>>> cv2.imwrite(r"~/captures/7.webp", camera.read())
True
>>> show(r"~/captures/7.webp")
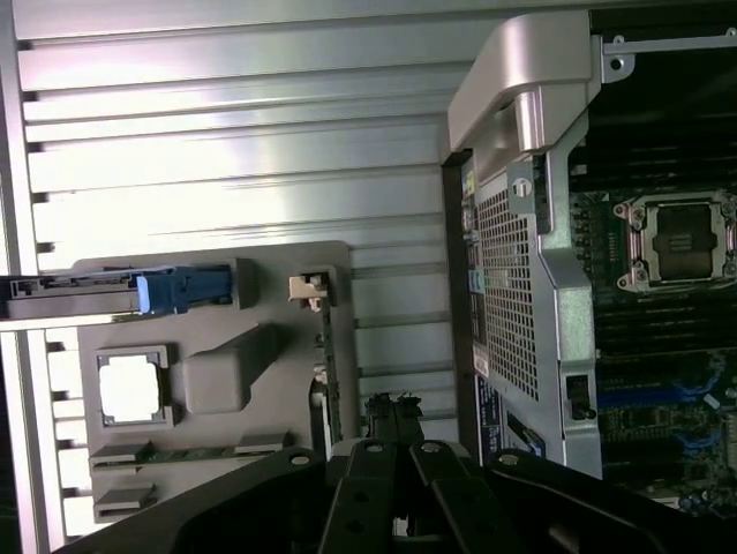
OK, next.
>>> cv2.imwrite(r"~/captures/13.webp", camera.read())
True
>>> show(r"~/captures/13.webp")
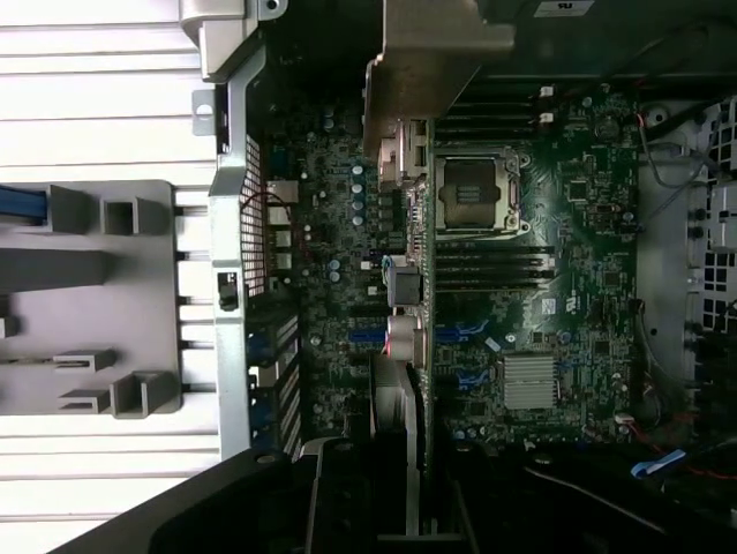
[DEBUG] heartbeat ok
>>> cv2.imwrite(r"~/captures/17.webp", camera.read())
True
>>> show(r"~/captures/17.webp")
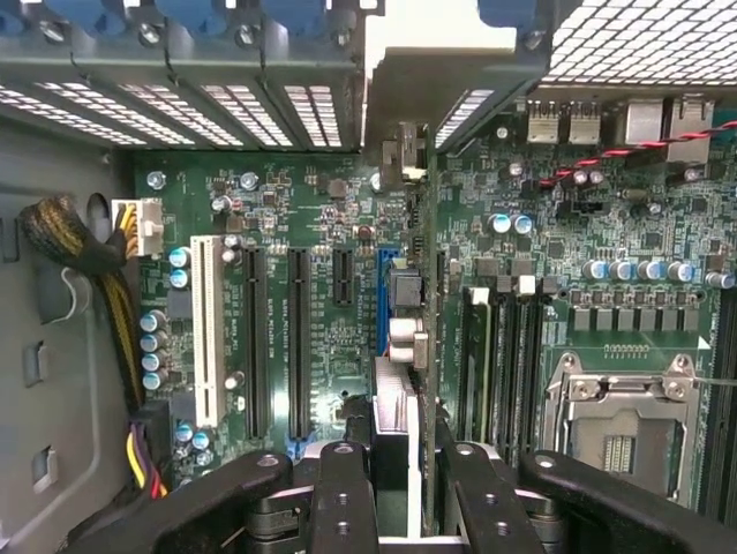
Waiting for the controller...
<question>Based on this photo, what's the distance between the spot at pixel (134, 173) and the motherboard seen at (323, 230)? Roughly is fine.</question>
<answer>approx. 90 millimeters</answer>
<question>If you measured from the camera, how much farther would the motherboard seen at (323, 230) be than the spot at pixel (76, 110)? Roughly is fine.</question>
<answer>approx. 76 millimeters</answer>
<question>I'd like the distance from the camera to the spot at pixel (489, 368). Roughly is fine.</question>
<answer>approx. 212 millimeters</answer>
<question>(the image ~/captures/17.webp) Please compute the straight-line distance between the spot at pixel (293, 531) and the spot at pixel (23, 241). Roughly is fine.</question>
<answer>approx. 129 millimeters</answer>
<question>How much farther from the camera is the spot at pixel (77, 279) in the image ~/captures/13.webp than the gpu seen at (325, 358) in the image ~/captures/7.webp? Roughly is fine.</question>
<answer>80 millimeters</answer>
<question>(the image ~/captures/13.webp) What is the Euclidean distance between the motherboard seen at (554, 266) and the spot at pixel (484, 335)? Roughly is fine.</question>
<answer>approx. 80 millimeters</answer>
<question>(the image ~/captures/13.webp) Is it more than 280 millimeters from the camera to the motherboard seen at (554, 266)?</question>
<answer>yep</answer>
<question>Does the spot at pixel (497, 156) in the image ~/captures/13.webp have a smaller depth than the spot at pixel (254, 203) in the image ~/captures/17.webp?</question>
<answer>nope</answer>
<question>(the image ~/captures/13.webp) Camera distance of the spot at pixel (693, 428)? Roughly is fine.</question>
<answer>approx. 349 millimeters</answer>
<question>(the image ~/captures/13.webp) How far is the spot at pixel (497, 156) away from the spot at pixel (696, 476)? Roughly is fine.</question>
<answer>approx. 295 millimeters</answer>
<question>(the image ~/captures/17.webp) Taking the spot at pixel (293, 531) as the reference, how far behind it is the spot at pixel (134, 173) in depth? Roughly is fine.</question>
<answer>approx. 110 millimeters</answer>
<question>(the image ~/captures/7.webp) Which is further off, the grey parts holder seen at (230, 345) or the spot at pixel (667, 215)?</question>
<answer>the spot at pixel (667, 215)</answer>
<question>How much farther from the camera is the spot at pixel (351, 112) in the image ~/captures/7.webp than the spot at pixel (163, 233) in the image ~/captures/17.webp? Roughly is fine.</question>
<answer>152 millimeters</answer>
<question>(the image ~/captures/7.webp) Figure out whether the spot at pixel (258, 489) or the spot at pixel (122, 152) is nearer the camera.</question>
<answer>the spot at pixel (258, 489)</answer>
